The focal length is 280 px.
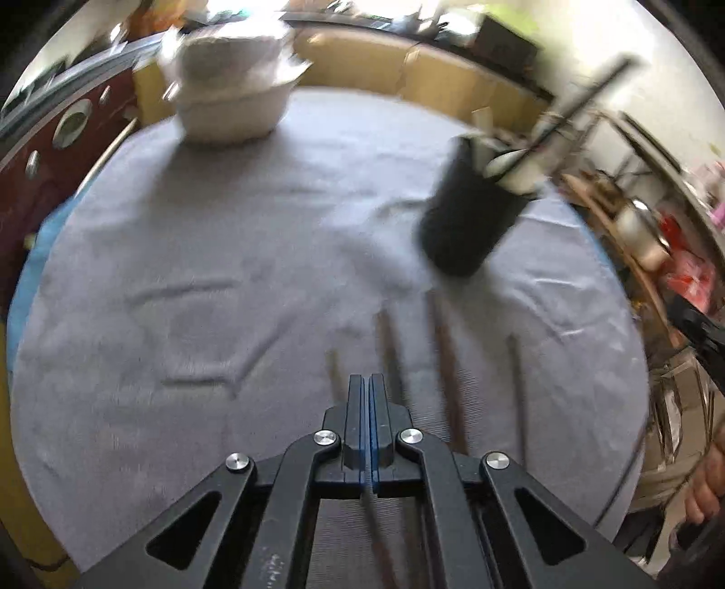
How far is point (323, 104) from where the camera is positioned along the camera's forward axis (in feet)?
1.280

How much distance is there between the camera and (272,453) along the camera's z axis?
0.138 meters

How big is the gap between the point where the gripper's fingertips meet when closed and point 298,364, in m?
0.055

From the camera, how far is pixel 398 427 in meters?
0.085

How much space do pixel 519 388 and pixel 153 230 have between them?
34.4cm

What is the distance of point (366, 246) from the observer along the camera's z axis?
229 millimetres

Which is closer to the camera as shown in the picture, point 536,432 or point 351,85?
point 536,432

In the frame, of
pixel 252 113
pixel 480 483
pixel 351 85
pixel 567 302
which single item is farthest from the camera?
pixel 351 85

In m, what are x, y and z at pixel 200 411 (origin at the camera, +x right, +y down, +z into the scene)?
(-0.097, 0.060, 0.139)

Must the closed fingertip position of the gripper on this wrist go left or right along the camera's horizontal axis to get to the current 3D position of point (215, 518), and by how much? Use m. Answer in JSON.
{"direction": "left", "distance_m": 0.032}

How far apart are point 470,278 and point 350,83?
3.253 feet

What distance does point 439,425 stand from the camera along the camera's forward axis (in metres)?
0.166

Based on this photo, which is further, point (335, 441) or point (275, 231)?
point (275, 231)

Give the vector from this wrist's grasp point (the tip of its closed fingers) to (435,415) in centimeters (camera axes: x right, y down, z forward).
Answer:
(4.8, 3.4, 3.9)

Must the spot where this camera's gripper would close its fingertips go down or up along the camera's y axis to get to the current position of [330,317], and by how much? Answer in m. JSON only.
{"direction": "up", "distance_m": 0.030}

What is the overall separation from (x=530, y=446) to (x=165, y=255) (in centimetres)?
32.9

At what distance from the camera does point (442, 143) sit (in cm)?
39.1

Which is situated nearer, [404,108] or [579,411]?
[579,411]

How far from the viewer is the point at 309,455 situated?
6.9 centimetres

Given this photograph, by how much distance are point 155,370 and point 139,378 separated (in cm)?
1.4

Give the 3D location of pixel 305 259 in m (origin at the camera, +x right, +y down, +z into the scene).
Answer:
(-0.044, -0.040, 0.209)

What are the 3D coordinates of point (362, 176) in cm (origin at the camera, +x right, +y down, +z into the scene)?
(0.0, -15.0, 28.3)

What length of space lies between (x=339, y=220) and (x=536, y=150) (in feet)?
0.563

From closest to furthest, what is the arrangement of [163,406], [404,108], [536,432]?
[163,406] → [536,432] → [404,108]

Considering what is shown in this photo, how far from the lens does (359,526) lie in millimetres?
126

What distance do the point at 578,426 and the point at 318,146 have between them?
42.4cm

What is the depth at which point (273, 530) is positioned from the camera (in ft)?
0.136
